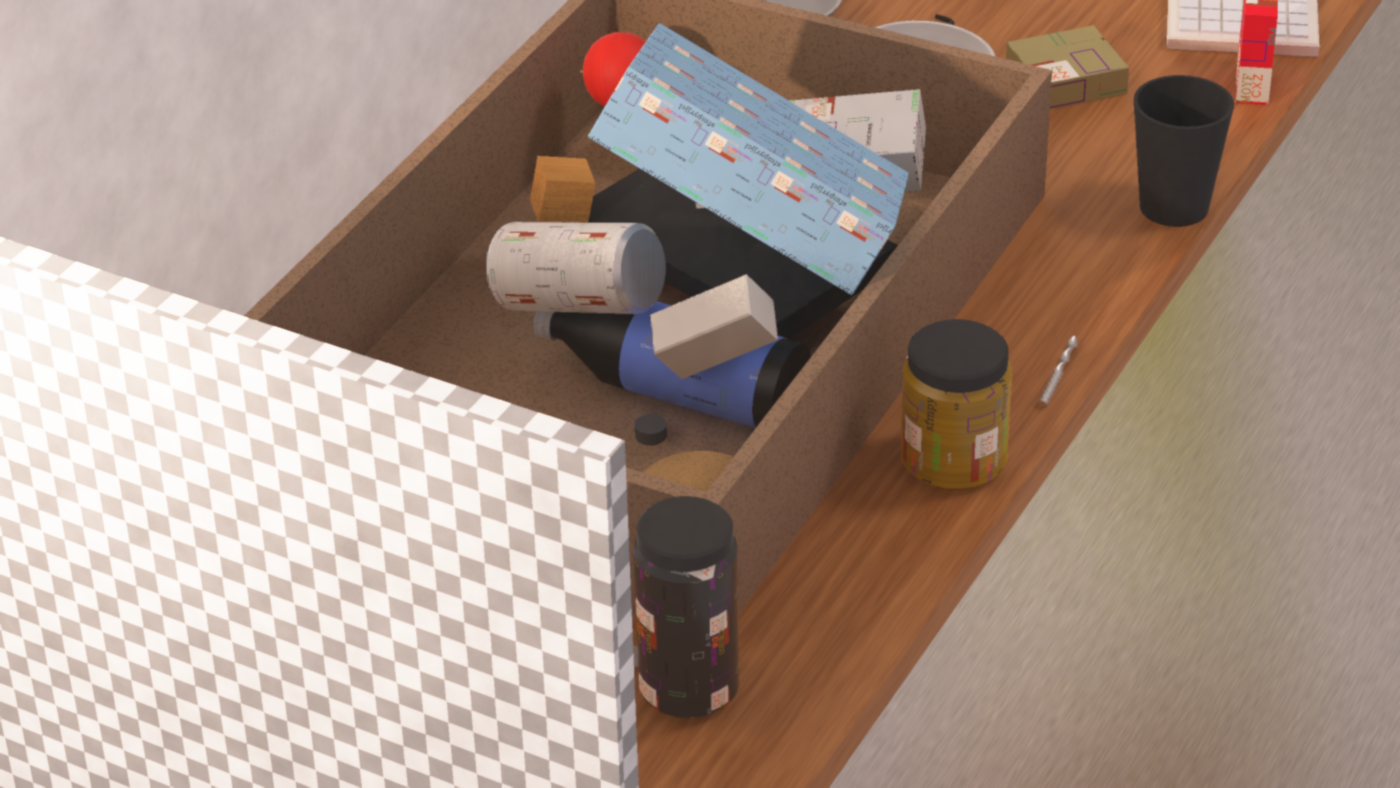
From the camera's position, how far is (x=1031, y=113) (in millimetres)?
2462

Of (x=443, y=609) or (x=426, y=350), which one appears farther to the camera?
(x=426, y=350)

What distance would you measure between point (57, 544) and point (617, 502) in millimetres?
413

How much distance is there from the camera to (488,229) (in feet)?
8.284

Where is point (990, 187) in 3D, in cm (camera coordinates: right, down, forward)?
(22.4, -15.9, 241.7)

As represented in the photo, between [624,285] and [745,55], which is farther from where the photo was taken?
[745,55]

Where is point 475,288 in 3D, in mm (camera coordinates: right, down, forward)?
(-176, -83, 2461)

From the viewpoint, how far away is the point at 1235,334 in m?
3.647

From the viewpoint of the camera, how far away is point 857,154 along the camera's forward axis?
2.341 m

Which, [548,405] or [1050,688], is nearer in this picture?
[548,405]

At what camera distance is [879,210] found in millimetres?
2243

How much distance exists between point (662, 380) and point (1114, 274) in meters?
0.400

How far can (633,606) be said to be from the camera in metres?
2.152

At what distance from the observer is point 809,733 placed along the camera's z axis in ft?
6.770

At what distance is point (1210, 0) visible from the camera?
276.2 cm

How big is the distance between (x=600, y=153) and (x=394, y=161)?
0.373 m

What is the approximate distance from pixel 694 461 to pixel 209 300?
611 mm
